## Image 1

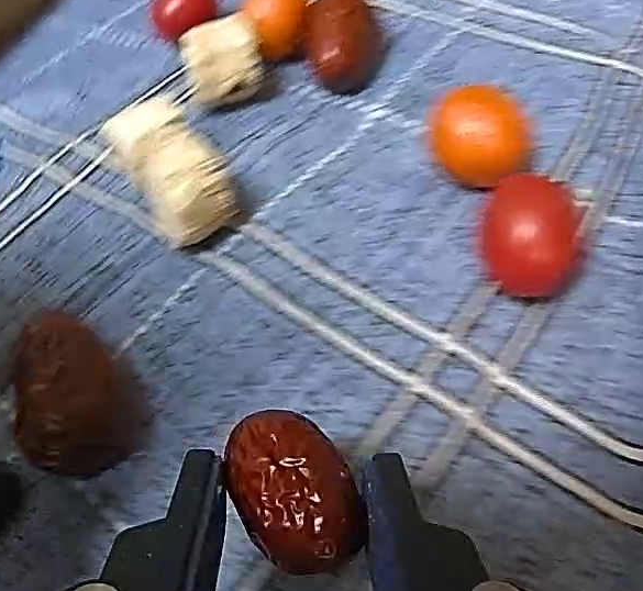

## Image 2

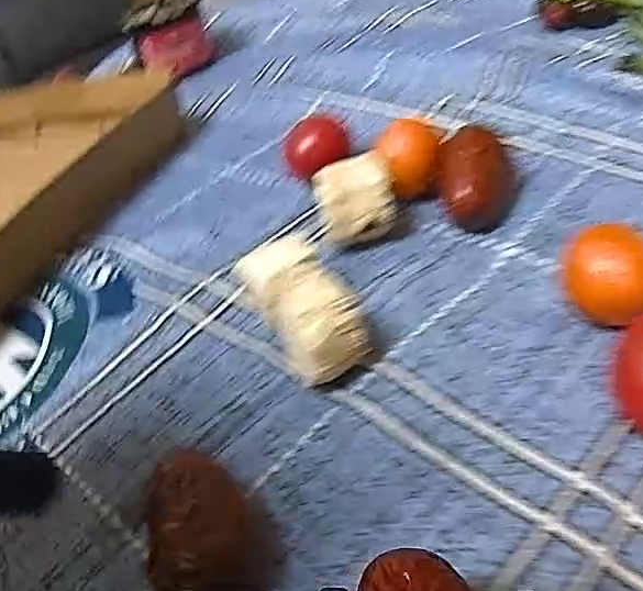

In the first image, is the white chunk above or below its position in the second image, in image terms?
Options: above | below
above
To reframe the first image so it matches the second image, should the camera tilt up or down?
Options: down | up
up
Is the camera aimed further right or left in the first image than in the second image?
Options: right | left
right
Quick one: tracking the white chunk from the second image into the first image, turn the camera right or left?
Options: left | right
left
